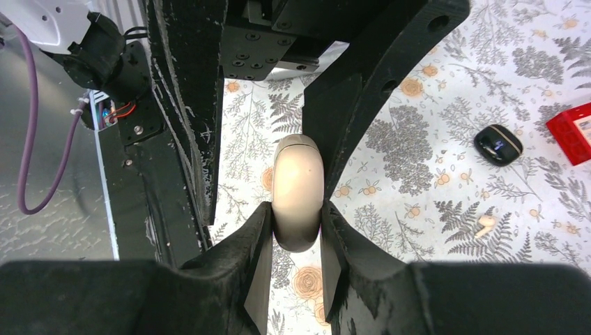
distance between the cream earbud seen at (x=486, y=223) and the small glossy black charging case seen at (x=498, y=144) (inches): 4.0
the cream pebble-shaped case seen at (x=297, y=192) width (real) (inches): 0.9
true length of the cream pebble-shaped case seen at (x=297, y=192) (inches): 2.1
